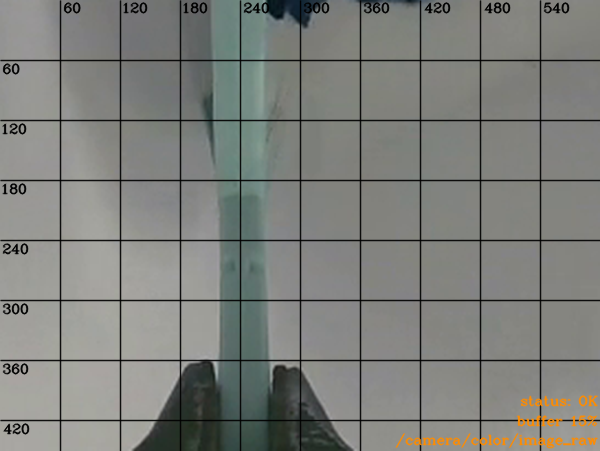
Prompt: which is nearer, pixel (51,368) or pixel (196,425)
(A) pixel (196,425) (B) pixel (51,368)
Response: A

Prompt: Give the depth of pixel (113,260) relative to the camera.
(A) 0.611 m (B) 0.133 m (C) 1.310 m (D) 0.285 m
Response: D

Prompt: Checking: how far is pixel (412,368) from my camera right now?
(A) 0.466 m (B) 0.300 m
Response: B

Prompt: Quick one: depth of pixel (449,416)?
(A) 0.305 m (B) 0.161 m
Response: A

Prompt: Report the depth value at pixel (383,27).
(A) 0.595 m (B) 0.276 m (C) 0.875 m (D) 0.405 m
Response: B

